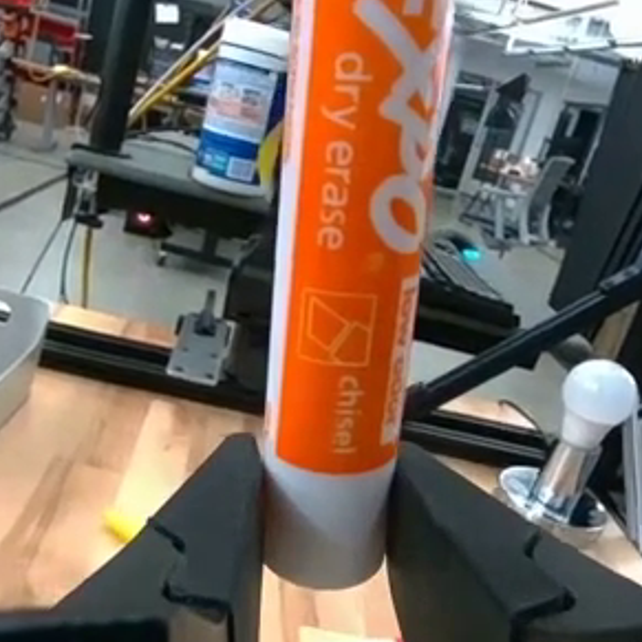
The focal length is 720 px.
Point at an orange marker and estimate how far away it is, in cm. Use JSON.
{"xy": [332, 206], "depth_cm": 8.2}
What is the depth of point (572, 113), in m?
4.466
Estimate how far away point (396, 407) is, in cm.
9.2
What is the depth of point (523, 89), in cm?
450.1
